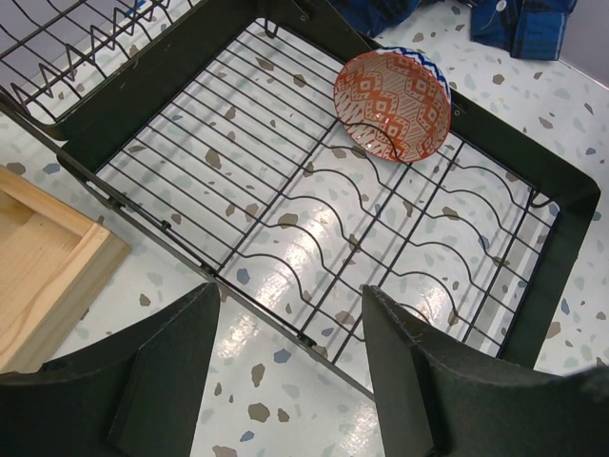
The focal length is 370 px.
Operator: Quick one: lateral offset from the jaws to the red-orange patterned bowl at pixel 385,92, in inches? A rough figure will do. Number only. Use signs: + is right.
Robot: 3
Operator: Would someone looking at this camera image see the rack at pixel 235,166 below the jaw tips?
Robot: no
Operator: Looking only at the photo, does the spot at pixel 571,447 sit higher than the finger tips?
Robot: no
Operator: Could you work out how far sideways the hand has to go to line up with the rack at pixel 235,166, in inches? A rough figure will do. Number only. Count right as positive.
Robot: -3
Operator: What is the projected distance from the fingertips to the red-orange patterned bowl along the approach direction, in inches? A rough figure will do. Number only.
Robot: 10
